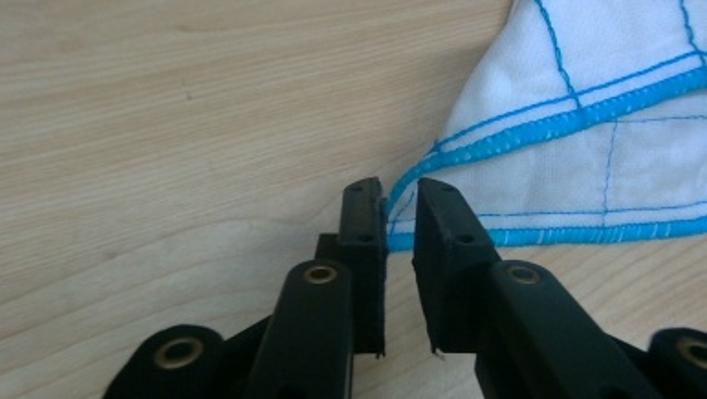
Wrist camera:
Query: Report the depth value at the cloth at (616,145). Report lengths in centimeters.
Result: 16.5
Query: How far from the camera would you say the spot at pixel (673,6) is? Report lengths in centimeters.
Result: 20.2
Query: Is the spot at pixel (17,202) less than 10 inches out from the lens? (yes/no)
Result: yes
